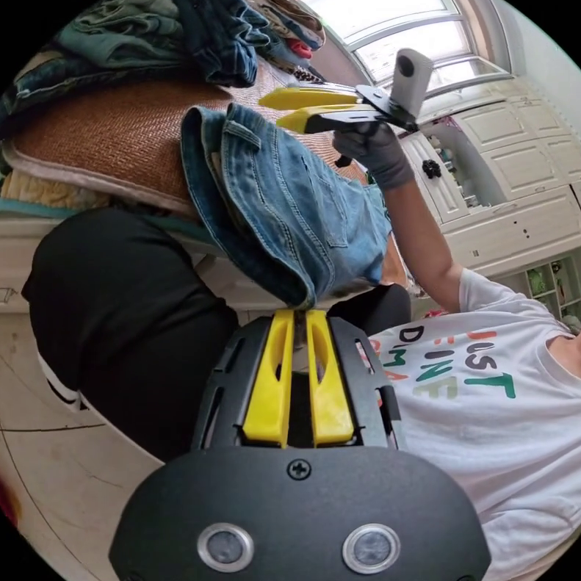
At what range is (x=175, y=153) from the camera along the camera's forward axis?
0.784 ft

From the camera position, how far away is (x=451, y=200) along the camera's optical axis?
200.1 centimetres

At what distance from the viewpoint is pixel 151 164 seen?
21.3 cm

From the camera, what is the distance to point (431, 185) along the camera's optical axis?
2170 mm

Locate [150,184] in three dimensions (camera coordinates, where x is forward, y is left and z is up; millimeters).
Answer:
(217, 181, 140)

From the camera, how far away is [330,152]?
2.863ft

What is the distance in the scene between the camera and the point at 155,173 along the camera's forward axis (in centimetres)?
21.9

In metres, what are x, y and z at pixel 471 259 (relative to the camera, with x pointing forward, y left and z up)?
(1.844, -2.094, 0.417)

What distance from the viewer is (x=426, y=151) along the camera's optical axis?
2.181 meters

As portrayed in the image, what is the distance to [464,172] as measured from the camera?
238.7 centimetres

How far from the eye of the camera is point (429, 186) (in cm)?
218.7
